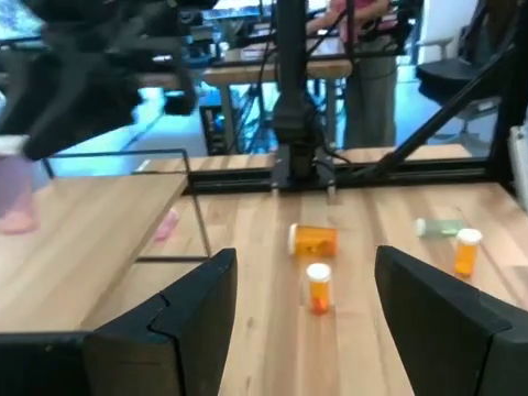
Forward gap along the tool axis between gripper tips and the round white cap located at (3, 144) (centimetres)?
11.6 centimeters.
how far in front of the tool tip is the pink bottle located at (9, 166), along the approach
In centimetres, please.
11.3 centimeters.
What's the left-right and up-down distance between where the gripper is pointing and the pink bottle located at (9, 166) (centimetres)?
Left 17.2 centimeters, then up 0.2 centimeters.
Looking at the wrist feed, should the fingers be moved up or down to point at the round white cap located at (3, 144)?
Up.
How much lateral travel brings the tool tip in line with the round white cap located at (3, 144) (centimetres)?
Left 17.4 centimeters.
